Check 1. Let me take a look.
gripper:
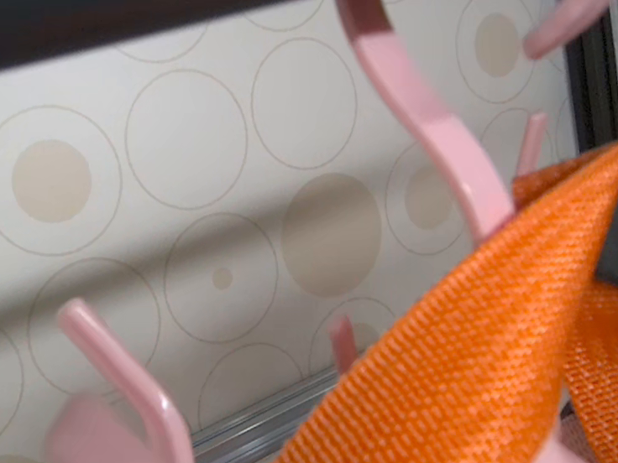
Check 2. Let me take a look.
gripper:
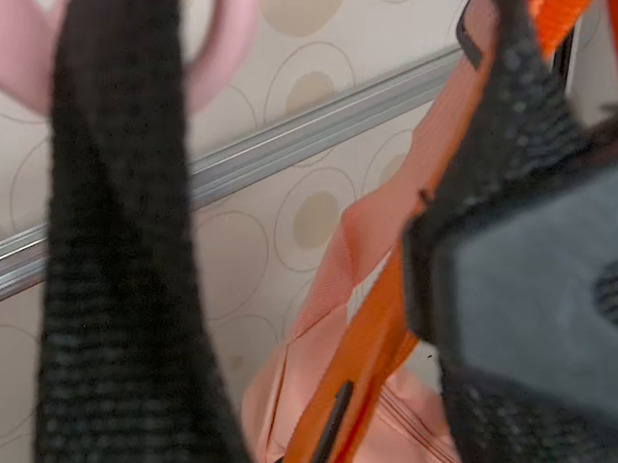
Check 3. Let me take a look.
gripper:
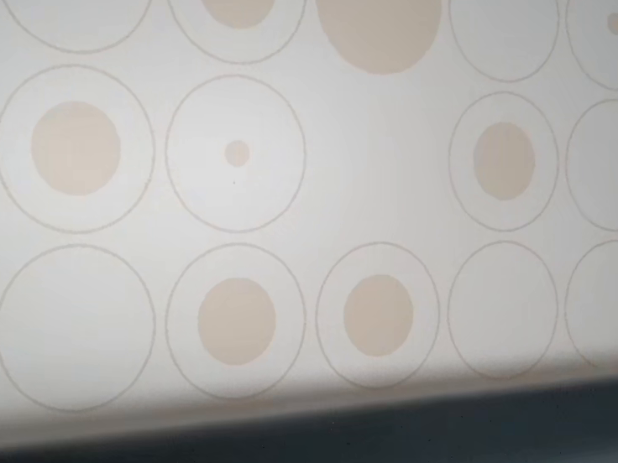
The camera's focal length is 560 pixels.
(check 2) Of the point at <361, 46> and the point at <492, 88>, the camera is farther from the point at <361, 46>.
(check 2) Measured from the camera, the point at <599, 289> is 2.6 in away.
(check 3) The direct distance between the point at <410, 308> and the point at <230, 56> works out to 8.8 in.
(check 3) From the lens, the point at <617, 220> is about 21.2 in away.
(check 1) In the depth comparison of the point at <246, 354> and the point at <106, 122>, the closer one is the point at <106, 122>.
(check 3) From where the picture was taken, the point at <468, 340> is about 18.8 in away.
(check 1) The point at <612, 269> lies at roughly 4.6 in from the camera.
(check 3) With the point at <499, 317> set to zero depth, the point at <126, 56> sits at -5.0 in.
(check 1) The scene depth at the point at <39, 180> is 15.1 in.
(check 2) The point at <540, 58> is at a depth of 2.6 in.
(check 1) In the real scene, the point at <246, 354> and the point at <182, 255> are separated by 4.0 in, point to point.
